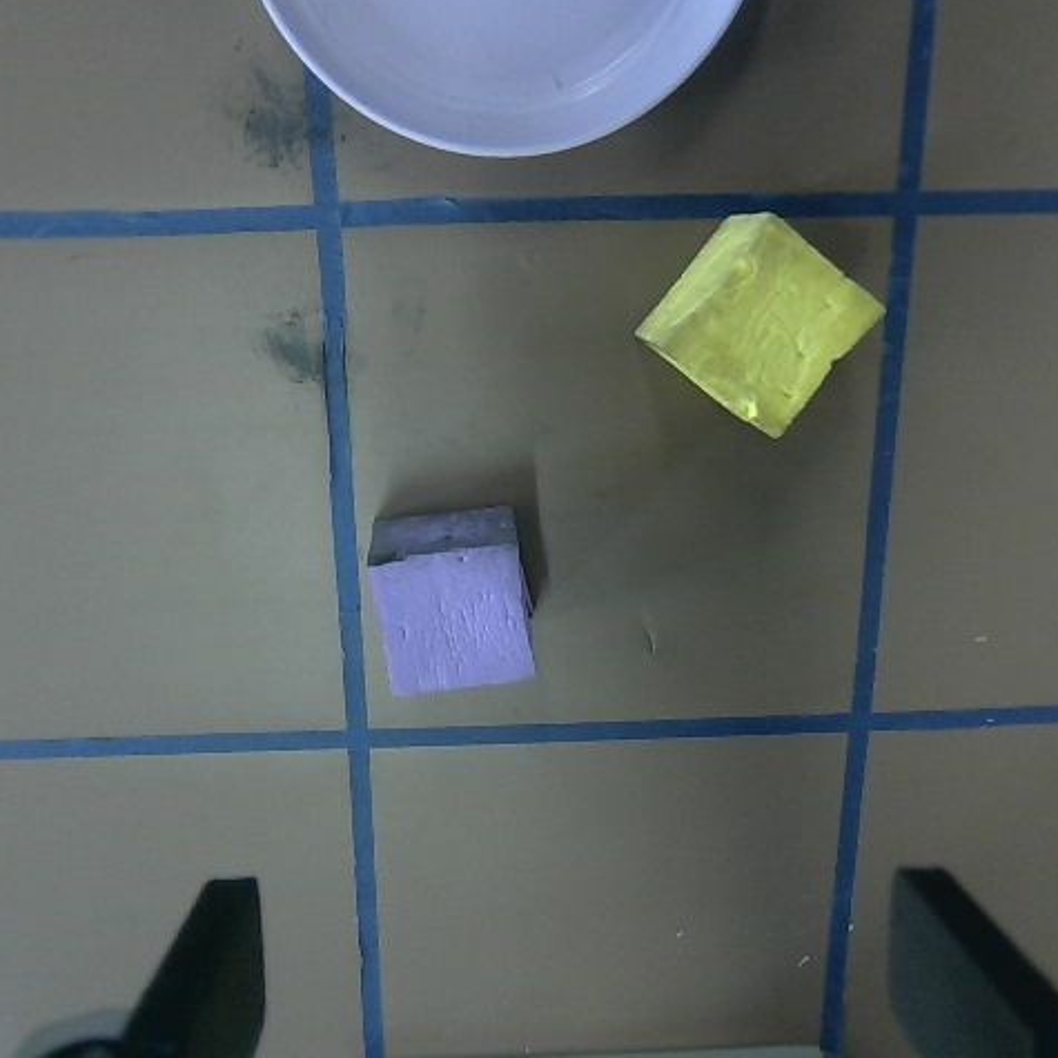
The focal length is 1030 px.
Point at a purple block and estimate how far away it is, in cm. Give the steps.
Location: (453, 606)
Endpoints: (441, 513), (463, 688)
Size in the image = sqrt((463 - 441)^2 + (688 - 513)^2) = 176 px
Actual size ≈ 7.5 cm
Distance from the camera = focal length * actual size / size in the image = 1030 * 7.5 / 176 = 43.9 cm
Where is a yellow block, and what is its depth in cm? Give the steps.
Location: (760, 324)
Endpoints: (701, 390), (818, 249)
Size in the image = sqrt((818 - 701)^2 + (390 - 249)^2) = 183 px
Actual size ≈ 6.5 cm
Distance from the camera = focal length * actual size / size in the image = 1030 * 6.5 / 183 = 36.6 cm
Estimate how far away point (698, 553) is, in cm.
46.6
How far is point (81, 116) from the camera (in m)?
0.41
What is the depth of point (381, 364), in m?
0.44
